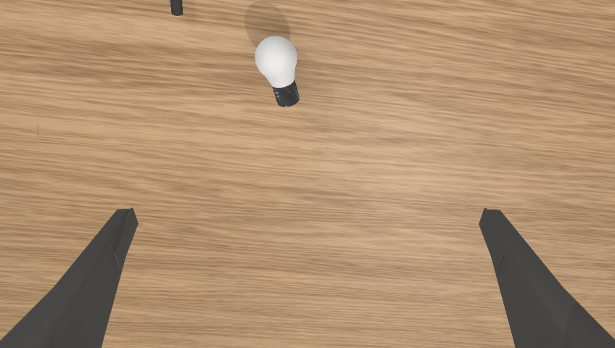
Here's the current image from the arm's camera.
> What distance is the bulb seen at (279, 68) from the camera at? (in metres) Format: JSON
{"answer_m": 0.215}
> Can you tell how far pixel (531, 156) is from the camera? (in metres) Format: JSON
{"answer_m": 0.284}
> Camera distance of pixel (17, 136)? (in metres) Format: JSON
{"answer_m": 0.259}
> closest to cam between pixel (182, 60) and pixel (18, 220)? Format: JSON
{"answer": "pixel (182, 60)"}
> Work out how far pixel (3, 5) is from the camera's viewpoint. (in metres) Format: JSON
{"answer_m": 0.211}
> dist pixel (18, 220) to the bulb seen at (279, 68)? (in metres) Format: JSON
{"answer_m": 0.209}
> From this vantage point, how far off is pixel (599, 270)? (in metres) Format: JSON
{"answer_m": 0.365}
